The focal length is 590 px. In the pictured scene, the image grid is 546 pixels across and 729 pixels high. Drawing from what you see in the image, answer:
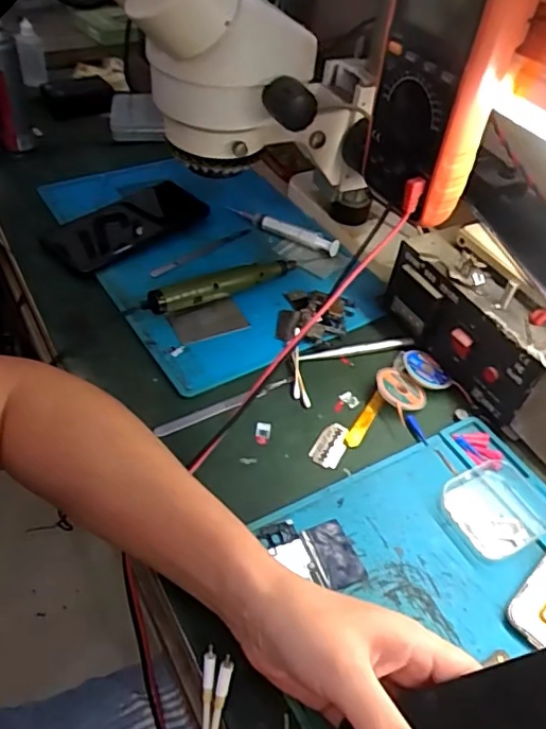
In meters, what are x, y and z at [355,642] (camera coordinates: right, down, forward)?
(0.040, 0.133, 0.282)

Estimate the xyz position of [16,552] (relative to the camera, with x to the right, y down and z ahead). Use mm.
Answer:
(-473, 346, 1087)

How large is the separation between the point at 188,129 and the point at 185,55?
0.218 feet

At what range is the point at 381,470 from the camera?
446 millimetres

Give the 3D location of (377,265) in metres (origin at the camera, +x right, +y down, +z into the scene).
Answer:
(0.106, -0.099, 0.592)

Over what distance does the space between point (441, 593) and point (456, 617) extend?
0.016 meters

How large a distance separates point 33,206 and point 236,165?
259 millimetres

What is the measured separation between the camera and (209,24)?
1.288 feet

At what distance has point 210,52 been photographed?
40.6 centimetres

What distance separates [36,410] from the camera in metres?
0.375

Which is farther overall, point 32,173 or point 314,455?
point 32,173

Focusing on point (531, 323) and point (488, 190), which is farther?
point (488, 190)

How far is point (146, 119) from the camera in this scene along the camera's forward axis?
729 millimetres

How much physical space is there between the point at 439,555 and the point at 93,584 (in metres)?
0.869

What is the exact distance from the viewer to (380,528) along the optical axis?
0.409 meters

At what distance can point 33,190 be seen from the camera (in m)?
0.642

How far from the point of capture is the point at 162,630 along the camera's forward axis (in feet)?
1.594

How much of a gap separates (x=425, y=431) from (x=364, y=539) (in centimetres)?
12.0

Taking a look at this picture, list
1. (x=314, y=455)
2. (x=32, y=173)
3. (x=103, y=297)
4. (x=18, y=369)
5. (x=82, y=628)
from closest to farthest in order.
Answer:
(x=18, y=369) → (x=314, y=455) → (x=103, y=297) → (x=32, y=173) → (x=82, y=628)

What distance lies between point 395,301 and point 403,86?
0.187 metres

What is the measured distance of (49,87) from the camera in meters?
0.760

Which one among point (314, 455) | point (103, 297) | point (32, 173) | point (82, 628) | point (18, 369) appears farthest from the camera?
point (82, 628)

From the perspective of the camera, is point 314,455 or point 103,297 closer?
point 314,455
